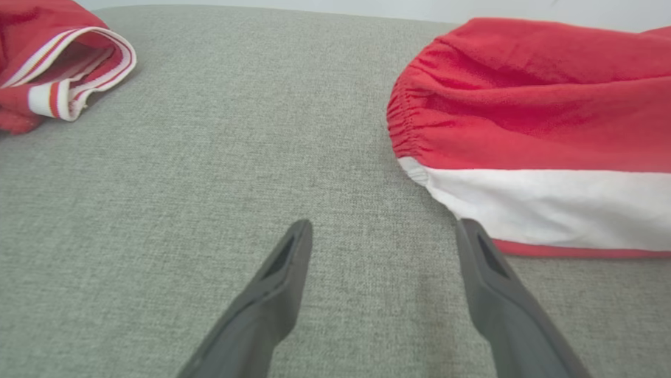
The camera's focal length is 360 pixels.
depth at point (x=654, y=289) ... 12.8 centimeters
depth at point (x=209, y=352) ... 6.9 centimeters
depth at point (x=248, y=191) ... 17.6 centimeters
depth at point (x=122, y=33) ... 32.7 centimeters
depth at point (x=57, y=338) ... 13.4 centimeters
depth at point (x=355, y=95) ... 23.1 centimeters
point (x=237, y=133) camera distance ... 20.7 centimeters
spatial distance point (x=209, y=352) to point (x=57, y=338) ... 10.3 centimeters
